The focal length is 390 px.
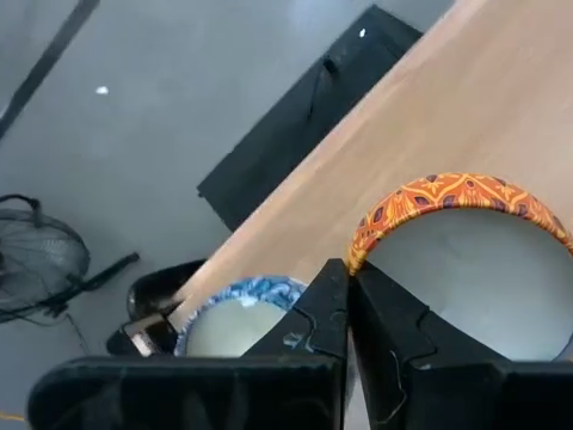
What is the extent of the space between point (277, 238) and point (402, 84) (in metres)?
0.08

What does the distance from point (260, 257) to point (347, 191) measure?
4.5 cm

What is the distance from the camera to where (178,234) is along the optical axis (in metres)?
1.33

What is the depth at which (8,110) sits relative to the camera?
1.60m

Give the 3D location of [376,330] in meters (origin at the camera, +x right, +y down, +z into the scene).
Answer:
(0.018, 0.023, 0.074)

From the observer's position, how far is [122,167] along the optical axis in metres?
1.41

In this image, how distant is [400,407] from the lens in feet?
0.20

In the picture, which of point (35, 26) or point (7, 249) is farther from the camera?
point (35, 26)

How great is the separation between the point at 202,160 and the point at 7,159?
2.924 feet

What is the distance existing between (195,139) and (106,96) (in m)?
0.41

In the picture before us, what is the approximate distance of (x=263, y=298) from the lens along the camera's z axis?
0.403ft

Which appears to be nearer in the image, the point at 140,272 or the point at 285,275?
the point at 285,275

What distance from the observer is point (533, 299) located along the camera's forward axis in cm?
10.1

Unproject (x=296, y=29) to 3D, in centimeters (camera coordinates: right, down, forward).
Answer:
(3.2, -56.5, 117.9)

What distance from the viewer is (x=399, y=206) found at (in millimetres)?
98

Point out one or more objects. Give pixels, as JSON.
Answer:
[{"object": "orange patterned ring", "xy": [472, 256]}, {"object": "blue patterned ring", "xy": [240, 323]}]

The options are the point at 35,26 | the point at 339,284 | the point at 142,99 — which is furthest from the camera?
the point at 35,26

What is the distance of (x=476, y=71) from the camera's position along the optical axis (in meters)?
0.13
